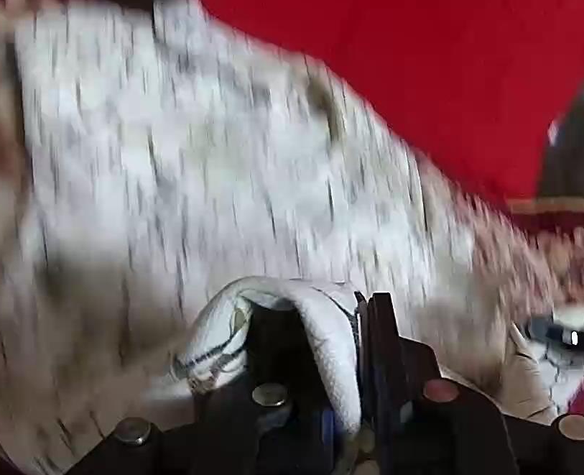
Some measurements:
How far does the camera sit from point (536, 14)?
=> 23.8 inches
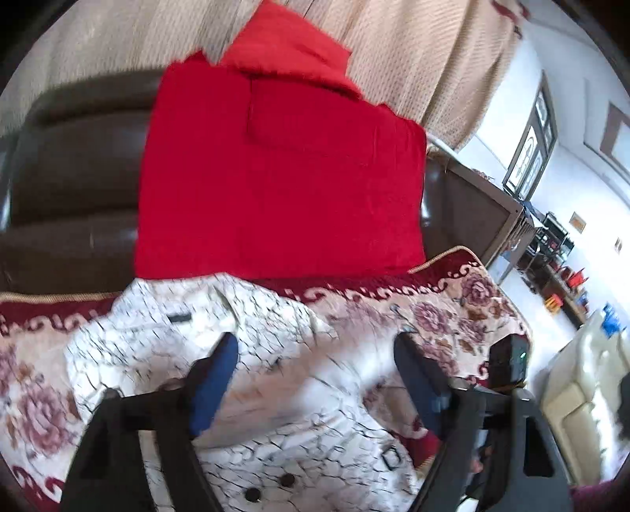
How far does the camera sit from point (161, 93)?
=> 10.8 inches
